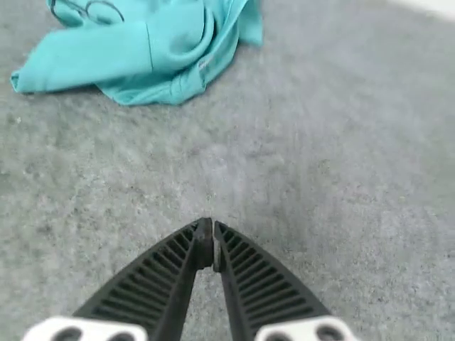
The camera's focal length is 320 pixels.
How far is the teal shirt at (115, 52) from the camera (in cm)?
25.4
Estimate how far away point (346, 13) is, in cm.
35.2
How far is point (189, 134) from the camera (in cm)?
25.4
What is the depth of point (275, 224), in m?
0.247
